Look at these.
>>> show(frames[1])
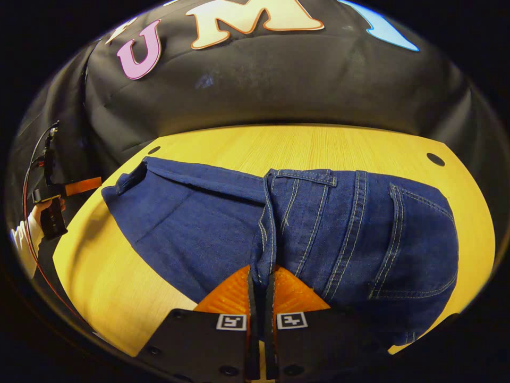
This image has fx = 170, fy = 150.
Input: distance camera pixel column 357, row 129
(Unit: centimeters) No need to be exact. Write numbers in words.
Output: Thirty-five centimetres
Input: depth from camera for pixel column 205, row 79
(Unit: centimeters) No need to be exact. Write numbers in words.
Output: Thirty-four centimetres
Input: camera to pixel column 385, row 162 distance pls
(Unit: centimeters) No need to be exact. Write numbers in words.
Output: Twenty-five centimetres
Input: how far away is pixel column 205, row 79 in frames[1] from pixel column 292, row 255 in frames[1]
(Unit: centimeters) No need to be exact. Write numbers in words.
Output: Forty-seven centimetres
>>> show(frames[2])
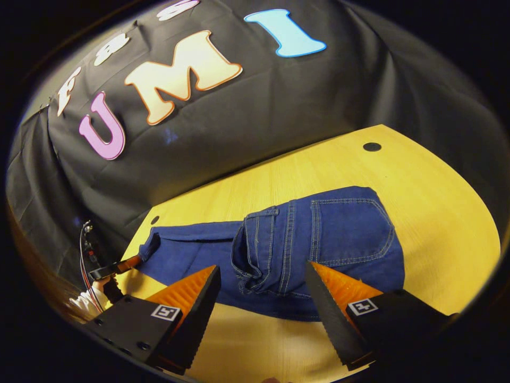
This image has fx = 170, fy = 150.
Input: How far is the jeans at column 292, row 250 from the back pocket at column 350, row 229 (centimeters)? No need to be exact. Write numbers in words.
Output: Nine centimetres
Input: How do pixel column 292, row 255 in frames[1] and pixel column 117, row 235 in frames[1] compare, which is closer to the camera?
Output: Pixel column 292, row 255 in frames[1]
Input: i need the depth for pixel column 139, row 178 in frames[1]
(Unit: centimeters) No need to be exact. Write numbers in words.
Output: Thirty-two centimetres
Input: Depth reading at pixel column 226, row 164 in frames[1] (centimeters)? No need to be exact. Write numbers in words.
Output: Thirty-one centimetres
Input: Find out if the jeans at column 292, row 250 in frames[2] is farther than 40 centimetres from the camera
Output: No
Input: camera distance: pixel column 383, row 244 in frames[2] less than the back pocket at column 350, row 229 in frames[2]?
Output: Yes
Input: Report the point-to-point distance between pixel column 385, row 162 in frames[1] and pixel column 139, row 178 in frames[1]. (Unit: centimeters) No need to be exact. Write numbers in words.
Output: Fifty-one centimetres
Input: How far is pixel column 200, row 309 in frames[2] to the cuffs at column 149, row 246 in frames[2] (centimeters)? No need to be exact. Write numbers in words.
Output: Forty-three centimetres
